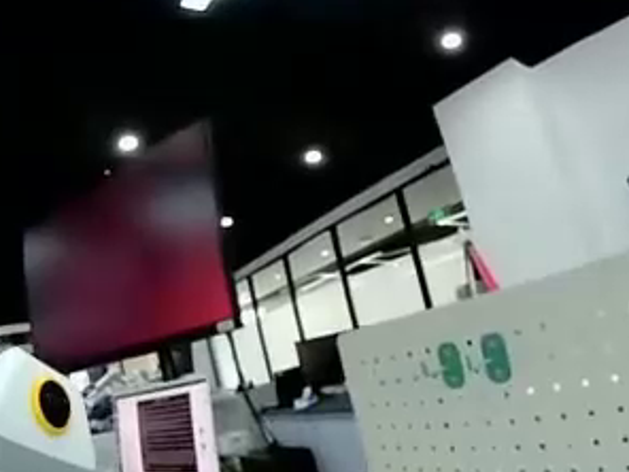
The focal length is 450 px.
The 3D distance between point column 500, row 60 and point column 559, row 96 comes to 0.5 metres.
The 3D distance between point column 413, row 411 and point column 451, row 277 comes to 3.6 metres.
The 3D distance between point column 426, row 409 and point column 307, row 230 comes to 4.9 metres.
Along the camera's viewing axis, point column 540, row 215 is 2.5 metres out.
From where the picture was taken, point column 559, row 96 is about 2.5 metres away.
